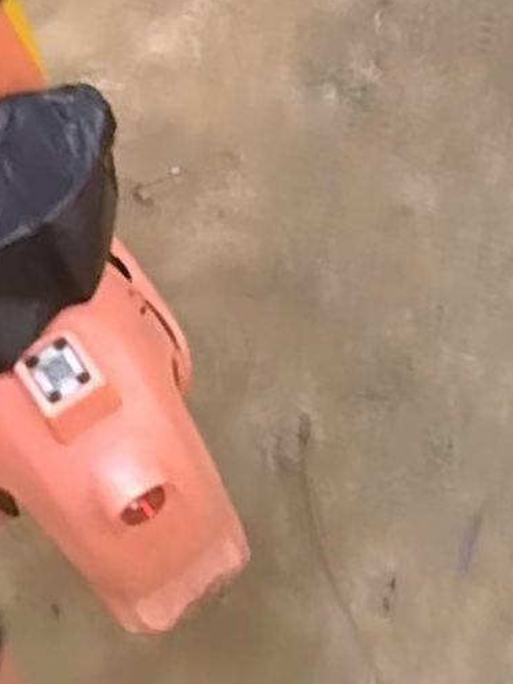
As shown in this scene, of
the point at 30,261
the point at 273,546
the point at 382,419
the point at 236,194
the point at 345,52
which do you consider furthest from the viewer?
the point at 345,52

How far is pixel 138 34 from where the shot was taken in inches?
62.75

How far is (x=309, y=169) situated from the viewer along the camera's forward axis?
4.758 ft

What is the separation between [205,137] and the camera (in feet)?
4.848

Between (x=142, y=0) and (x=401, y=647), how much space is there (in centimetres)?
114.6

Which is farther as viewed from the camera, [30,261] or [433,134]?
[433,134]

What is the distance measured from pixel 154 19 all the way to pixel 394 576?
1.023 m

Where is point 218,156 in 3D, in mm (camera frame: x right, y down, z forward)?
(-57, -283, 1427)

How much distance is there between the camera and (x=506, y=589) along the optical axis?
1102mm

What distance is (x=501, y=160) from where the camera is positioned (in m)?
1.462

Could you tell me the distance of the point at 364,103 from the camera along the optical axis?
4.998ft

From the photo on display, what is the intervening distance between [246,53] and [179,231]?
1.298ft

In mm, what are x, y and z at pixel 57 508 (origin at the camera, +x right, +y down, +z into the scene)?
(-157, 129, 782)

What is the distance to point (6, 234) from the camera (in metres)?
0.707

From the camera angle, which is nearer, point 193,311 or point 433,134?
point 193,311

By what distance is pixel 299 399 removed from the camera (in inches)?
48.48

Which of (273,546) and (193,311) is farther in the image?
(193,311)

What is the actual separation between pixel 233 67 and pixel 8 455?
3.154ft

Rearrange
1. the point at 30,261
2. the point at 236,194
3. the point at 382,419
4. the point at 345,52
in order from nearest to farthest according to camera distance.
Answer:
1. the point at 30,261
2. the point at 382,419
3. the point at 236,194
4. the point at 345,52

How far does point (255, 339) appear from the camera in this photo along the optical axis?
4.166 feet

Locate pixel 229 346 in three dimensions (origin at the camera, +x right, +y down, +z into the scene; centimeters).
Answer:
(-3.5, 0.3, 126.7)

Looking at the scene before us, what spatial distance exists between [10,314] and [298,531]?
20.46 inches

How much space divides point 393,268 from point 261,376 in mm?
261
